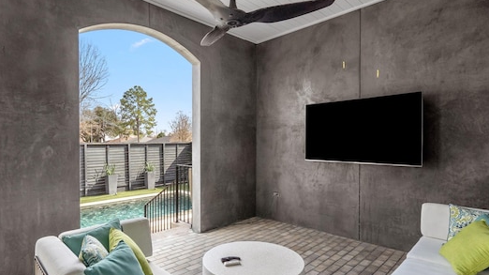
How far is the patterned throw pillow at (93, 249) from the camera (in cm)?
169.2
